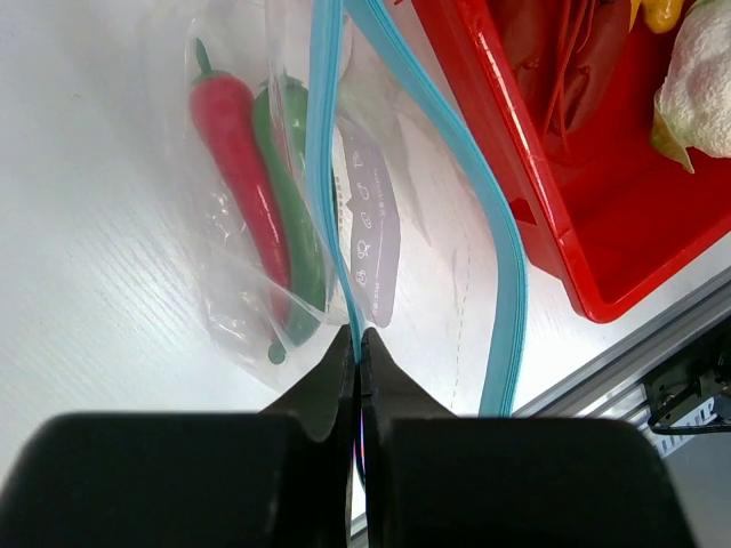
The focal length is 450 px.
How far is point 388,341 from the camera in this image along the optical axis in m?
0.32

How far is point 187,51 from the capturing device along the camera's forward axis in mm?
234

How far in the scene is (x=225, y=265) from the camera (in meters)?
0.27

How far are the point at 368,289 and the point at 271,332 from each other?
7.1cm

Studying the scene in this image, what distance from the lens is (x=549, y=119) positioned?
11.54 inches

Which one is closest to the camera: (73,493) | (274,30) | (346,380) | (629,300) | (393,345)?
(73,493)

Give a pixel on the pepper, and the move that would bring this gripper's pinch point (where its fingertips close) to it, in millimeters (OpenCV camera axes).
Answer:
[286,217], offset (-45, -55, 110)

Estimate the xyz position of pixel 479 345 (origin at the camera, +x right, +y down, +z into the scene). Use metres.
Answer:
(0.088, 0.053, 0.349)

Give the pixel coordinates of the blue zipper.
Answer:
(323,171)

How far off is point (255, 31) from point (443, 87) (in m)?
0.12

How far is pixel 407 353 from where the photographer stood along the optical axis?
332 millimetres

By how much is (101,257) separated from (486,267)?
9.90 inches

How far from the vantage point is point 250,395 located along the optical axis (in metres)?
0.30

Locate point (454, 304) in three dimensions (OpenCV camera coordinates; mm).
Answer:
(64, 19, 331)

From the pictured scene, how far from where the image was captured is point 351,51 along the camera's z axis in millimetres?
253

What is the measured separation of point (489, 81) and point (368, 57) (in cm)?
8.3

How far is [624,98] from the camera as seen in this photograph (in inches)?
12.40

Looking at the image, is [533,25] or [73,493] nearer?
[73,493]

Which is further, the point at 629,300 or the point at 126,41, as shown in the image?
the point at 629,300
